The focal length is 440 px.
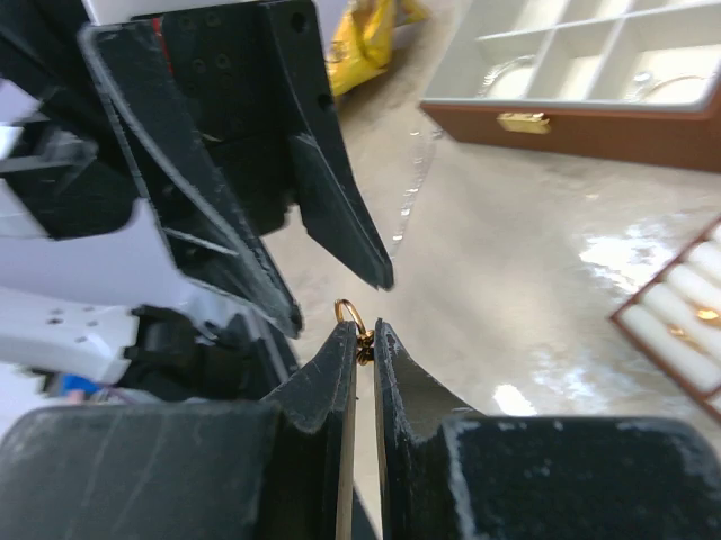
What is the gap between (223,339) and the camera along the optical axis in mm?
595

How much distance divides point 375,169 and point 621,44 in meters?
0.27

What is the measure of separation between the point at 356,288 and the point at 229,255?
288 mm

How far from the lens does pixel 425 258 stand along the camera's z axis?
404 millimetres

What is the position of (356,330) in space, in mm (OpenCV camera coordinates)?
(-4, 17, 145)

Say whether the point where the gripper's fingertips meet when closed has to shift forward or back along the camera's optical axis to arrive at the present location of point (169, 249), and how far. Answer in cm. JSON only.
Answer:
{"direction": "forward", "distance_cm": 4.1}

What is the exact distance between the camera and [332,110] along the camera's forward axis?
18.1cm

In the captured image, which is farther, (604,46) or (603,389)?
(604,46)

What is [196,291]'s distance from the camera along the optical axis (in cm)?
75.3

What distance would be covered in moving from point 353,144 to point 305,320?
9.14 inches

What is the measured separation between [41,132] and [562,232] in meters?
0.34

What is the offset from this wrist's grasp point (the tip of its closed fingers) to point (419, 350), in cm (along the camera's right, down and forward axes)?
(4.3, 4.4, 22.3)

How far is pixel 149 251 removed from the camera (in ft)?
2.32

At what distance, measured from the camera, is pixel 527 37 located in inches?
14.16

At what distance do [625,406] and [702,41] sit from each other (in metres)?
0.24

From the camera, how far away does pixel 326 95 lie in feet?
0.59

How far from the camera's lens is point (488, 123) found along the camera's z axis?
0.35m

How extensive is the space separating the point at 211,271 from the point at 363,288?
0.881ft

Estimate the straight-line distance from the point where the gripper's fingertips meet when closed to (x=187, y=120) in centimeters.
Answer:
9.6

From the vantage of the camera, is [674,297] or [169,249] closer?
[169,249]

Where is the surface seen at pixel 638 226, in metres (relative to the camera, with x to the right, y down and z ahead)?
(0.171, -0.032, 0.279)

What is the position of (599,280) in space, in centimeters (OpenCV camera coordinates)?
(14.9, 0.2, 28.6)

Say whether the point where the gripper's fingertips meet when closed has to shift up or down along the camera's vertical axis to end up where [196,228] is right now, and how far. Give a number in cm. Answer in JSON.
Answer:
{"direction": "up", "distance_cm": 3.8}

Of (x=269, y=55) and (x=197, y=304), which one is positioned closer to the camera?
(x=269, y=55)

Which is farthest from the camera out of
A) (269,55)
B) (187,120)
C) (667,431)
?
(269,55)

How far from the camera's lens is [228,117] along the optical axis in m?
0.18

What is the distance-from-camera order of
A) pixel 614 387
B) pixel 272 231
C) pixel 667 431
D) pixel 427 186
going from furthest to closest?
pixel 427 186
pixel 614 387
pixel 272 231
pixel 667 431
